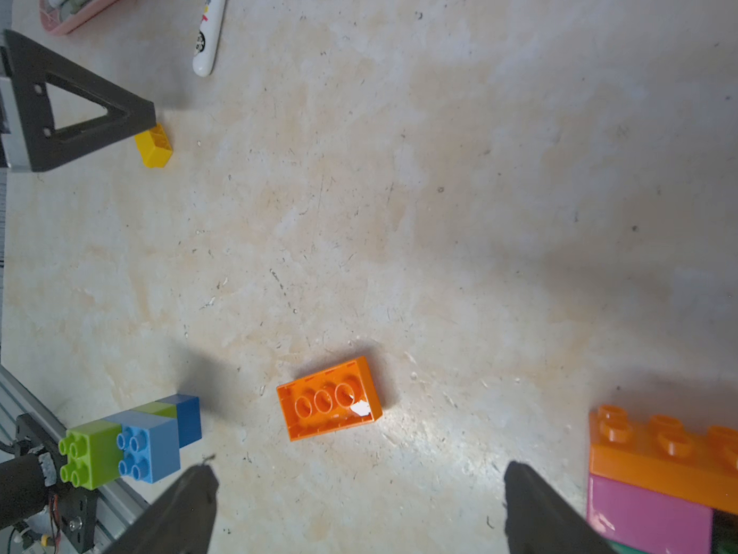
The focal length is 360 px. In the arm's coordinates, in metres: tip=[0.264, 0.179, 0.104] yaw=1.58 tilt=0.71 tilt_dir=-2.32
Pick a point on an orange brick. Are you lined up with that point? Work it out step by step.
Orange brick: pixel (326, 405)
Where the gripper would land if lowered straight down: (464, 380)
Offset right in the image ≈ -0.076 m
Offset up in the image ≈ -0.023 m
Image right, in the arm's axes = (cos(yaw), sin(yaw)) = (cos(1.58), sin(1.58)) = (-0.009, 1.000)
Image up, in the arm's axes = (-sin(yaw), cos(yaw)) = (-1.000, -0.009)
Move = offset right × image right + offset up × image up = -0.076 × (-0.009, 1.000) + (-0.023) × (-1.000, -0.009) = (0.024, -0.076) m
Goal = tip + move = (0.264, 0.179) + (0.024, -0.076) = (0.288, 0.103) m
Length of the move = √(0.024² + (-0.076)²) = 0.080 m
Lined up (within 0.02 m)? 0.080 ≥ 0.02, so no
